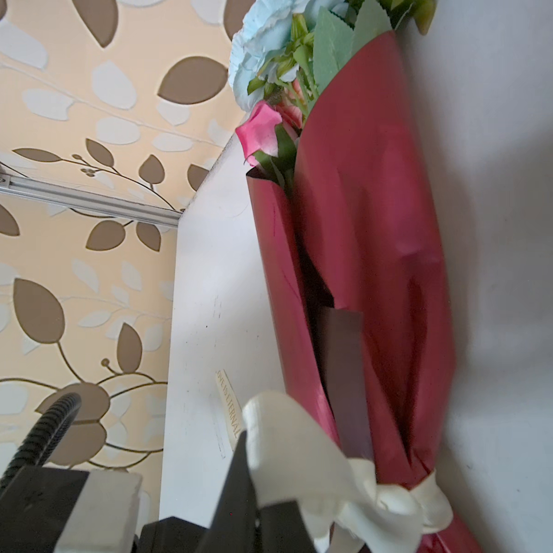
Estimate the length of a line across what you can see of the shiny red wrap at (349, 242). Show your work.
Physical span: about 19.3 cm
Edges: (322, 94), (394, 482)
Span in pixels = sqrt((394 - 322)^2 + (482 - 94)^2) = 395 px
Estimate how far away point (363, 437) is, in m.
0.14
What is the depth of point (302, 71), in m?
0.23
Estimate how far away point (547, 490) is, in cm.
12.1
